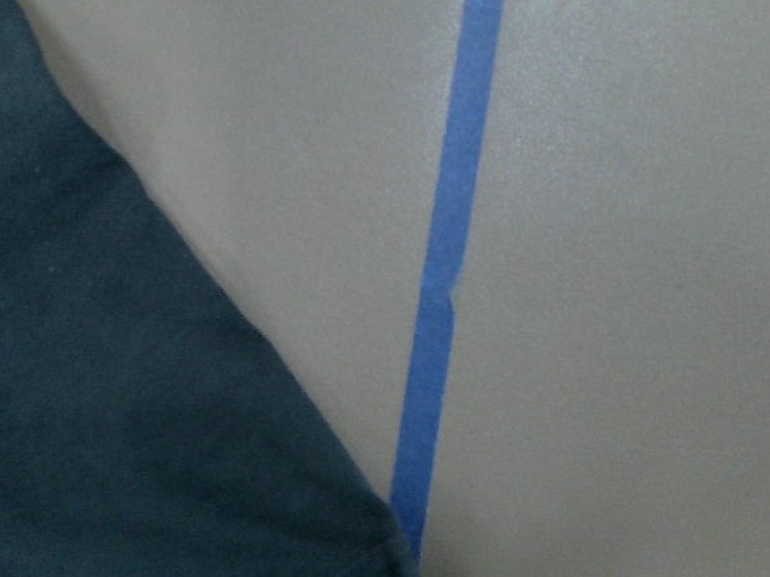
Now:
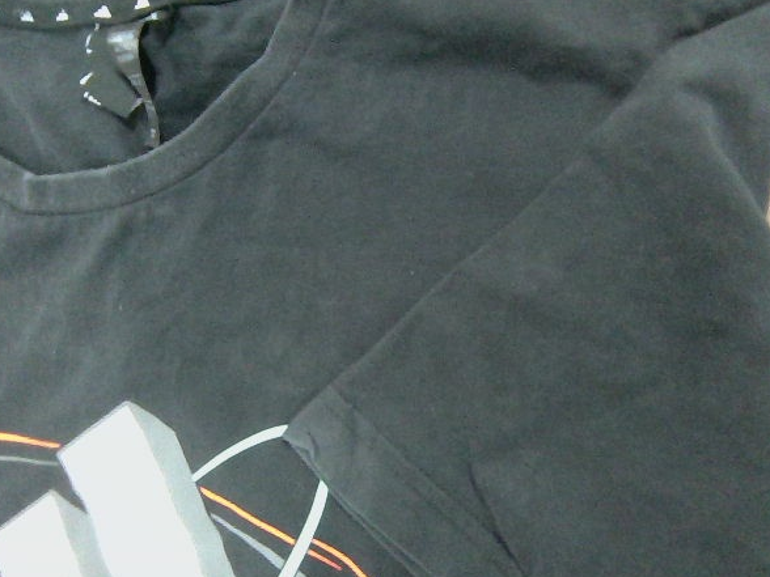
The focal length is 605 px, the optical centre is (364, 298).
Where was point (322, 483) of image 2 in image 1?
out of view
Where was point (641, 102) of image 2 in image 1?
out of view
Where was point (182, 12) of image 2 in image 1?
out of view
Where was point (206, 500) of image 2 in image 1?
out of view
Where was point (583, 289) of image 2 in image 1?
out of view
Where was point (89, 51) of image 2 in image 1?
out of view
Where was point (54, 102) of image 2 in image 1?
out of view
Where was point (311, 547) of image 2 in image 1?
out of view
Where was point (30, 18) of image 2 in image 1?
out of view
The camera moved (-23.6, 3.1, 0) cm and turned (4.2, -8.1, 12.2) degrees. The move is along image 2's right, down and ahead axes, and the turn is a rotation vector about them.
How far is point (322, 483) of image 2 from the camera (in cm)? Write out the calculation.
In image 1: out of view, so can't triangulate
Depth by eye ≈ 21.2 cm
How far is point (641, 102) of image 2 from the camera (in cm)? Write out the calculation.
In image 1: out of view, so can't triangulate
Depth by eye ≈ 19.3 cm
